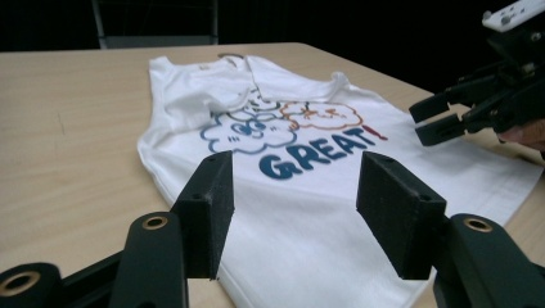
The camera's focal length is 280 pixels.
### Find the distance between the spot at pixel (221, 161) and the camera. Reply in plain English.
The spot at pixel (221, 161) lies at roughly 9.1 centimetres from the camera.

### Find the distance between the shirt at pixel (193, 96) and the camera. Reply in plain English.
The shirt at pixel (193, 96) lies at roughly 30.9 centimetres from the camera.

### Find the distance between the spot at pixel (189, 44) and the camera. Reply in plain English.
The spot at pixel (189, 44) lies at roughly 203.0 centimetres from the camera.

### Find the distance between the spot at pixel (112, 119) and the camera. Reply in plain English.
The spot at pixel (112, 119) lies at roughly 28.2 centimetres from the camera.

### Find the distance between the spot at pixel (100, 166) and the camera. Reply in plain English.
The spot at pixel (100, 166) lies at roughly 21.9 centimetres from the camera.

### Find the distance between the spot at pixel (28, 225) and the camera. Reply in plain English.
The spot at pixel (28, 225) lies at roughly 16.7 centimetres from the camera.

